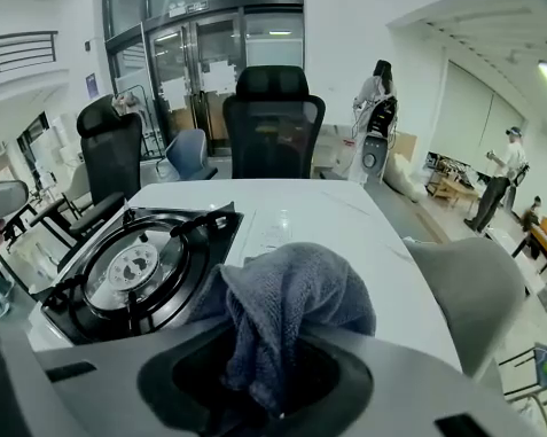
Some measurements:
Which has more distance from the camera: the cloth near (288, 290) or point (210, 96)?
point (210, 96)
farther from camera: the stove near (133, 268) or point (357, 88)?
point (357, 88)
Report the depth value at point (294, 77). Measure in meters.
0.72
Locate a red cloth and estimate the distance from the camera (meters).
No red cloth in view.
